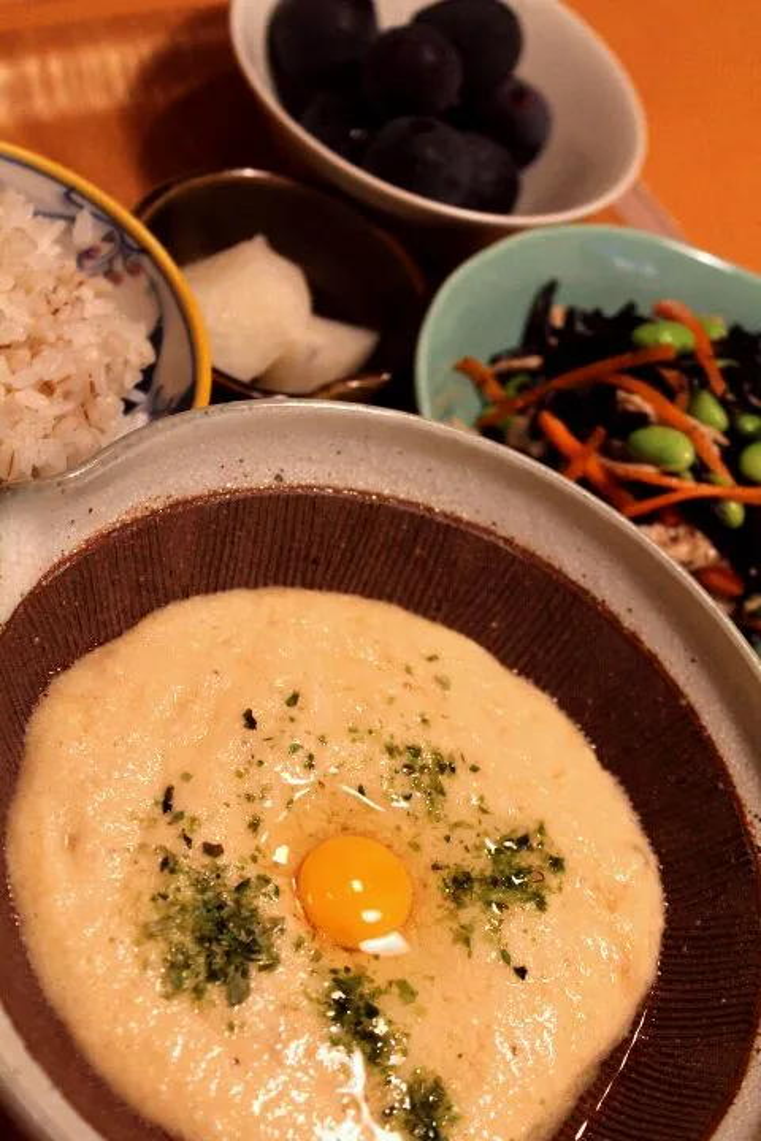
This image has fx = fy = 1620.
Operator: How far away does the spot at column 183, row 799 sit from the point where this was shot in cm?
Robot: 32.3 cm from the camera.
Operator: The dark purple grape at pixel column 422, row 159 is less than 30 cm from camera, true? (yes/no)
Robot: No
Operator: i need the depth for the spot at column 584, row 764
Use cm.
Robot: It's about 35.0 cm away.
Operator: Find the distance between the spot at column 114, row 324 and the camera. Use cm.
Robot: It's roughly 38.9 cm from the lens.
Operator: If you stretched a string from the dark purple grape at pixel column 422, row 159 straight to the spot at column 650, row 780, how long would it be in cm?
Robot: approx 18.7 cm
